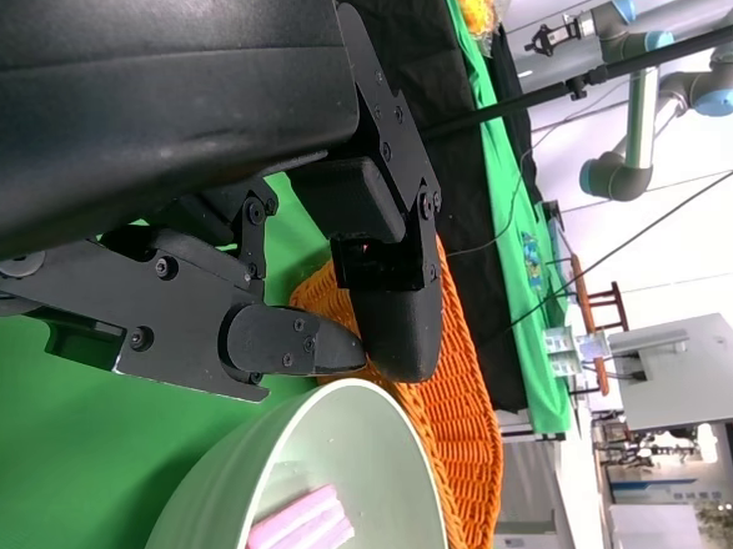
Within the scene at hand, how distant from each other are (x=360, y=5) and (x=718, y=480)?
6.040 metres

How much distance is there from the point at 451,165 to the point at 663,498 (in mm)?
5832

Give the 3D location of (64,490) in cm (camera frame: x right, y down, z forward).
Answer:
(-12.5, 9.0, 20.1)

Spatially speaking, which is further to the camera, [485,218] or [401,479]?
[485,218]

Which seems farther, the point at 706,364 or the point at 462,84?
the point at 706,364

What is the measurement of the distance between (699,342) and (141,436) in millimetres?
1609

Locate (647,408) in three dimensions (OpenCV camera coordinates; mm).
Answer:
(734, 351, 1264)

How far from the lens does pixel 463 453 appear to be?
1.663ft

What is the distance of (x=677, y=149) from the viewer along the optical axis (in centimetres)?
174.9

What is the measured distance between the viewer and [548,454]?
3.502 ft

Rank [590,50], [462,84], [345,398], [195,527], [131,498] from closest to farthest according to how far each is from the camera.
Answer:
[195,527] → [131,498] → [345,398] → [462,84] → [590,50]

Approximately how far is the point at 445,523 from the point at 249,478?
21.5cm

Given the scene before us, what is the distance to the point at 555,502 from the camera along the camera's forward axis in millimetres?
1102

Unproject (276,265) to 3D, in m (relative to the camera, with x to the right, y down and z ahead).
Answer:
(-0.069, -0.007, 0.375)

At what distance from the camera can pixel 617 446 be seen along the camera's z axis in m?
4.933

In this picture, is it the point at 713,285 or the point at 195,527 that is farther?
the point at 713,285

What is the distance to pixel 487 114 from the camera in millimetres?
844

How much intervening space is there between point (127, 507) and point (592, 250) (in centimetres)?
206.2

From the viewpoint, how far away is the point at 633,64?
0.765 meters

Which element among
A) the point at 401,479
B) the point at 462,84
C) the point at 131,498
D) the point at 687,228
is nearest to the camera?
the point at 131,498

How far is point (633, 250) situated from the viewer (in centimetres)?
193.1

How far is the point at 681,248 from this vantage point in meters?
1.874

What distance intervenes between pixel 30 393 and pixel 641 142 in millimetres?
1528
